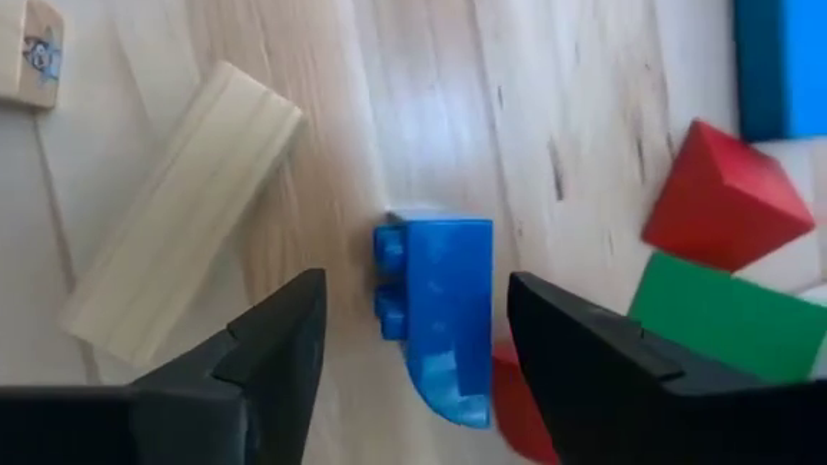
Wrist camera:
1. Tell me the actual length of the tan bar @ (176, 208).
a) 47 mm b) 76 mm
b) 76 mm
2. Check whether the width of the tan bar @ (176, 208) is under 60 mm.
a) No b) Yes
b) Yes
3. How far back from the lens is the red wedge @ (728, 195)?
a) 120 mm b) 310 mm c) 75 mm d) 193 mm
a) 120 mm
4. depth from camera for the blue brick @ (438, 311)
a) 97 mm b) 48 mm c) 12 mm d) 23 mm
a) 97 mm
